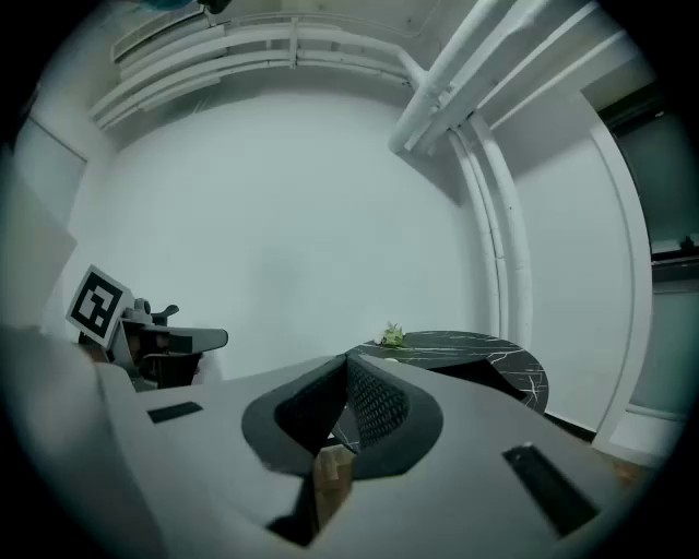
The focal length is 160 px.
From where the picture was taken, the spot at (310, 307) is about 0.824 metres away.
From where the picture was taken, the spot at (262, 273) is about 0.779 metres away.
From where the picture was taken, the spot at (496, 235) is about 0.677 metres away.
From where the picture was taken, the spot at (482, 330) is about 0.960 metres away.
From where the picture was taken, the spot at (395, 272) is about 0.932 metres away.
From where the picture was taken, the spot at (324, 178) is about 0.865 metres away.
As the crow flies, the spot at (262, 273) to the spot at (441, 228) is 1.133 metres.
